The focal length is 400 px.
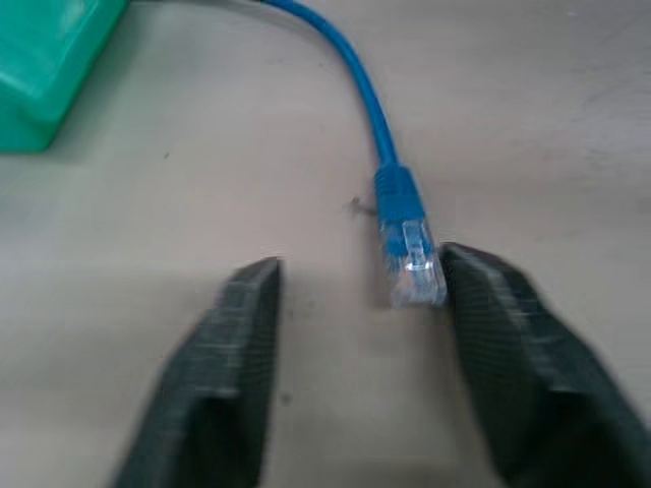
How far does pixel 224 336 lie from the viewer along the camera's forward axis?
71 mm

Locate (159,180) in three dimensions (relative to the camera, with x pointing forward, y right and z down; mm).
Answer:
(126, -52, -21)

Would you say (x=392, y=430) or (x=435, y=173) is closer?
(x=392, y=430)

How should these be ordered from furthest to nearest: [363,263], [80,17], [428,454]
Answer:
[80,17] → [363,263] → [428,454]

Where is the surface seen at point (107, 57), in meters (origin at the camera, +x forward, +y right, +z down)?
(0.160, -0.088, -0.076)

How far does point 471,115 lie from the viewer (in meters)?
0.128

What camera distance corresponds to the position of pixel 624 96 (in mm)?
127

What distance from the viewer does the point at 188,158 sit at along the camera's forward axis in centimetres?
12.9

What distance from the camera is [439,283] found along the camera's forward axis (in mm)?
93

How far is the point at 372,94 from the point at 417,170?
31 millimetres

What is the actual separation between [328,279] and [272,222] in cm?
2.4

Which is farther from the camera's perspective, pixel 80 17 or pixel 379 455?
pixel 80 17

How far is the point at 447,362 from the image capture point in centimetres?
9.1

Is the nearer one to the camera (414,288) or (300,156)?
(414,288)

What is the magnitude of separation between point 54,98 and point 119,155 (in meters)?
0.025

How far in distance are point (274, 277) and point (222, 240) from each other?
0.076 feet

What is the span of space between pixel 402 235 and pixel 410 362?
3.0 cm

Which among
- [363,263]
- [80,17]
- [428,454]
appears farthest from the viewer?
[80,17]

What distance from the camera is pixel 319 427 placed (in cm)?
8.6

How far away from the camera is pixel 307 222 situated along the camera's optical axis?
0.114m

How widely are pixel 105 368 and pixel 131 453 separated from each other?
4.7 cm

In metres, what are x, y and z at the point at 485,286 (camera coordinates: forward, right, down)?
(0.082, 0.033, 0.008)

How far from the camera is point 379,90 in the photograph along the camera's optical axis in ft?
0.443
